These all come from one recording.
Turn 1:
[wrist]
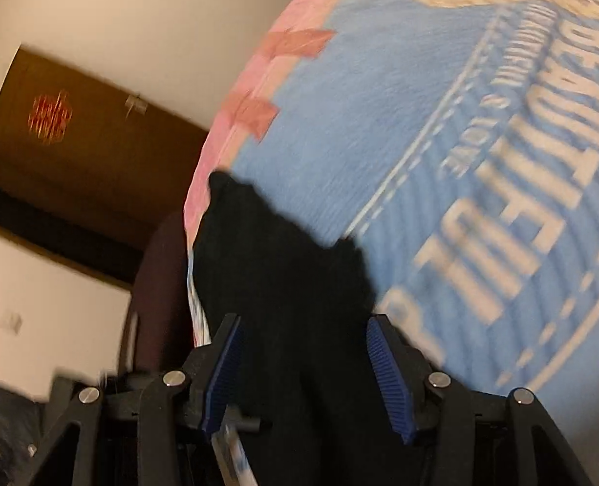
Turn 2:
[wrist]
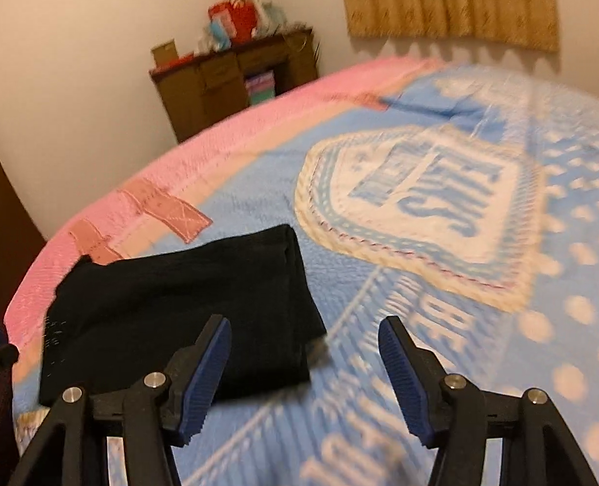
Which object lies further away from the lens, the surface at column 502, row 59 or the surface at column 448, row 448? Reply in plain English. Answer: Between the surface at column 502, row 59 and the surface at column 448, row 448, the one lying at greater depth is the surface at column 502, row 59.
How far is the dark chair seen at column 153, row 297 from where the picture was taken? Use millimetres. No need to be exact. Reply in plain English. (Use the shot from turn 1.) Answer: The dark chair seen at column 153, row 297 is at a depth of 467 mm.
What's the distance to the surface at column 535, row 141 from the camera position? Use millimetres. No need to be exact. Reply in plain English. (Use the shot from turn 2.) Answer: The surface at column 535, row 141 has a depth from the camera of 375 mm.
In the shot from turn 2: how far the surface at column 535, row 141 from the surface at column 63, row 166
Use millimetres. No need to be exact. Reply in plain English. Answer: Measured in 3D, the distance from the surface at column 535, row 141 to the surface at column 63, row 166 is 2232 mm.
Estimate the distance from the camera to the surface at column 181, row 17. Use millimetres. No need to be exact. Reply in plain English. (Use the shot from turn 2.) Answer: The surface at column 181, row 17 lies at roughly 1646 mm from the camera.
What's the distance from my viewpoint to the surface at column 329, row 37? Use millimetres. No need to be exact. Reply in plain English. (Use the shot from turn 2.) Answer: The distance between the camera and the surface at column 329, row 37 comes out to 1962 mm.
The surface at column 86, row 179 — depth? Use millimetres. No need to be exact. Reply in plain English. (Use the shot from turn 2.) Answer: The camera depth at the surface at column 86, row 179 is 1611 mm.
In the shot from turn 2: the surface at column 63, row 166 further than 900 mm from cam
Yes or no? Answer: yes
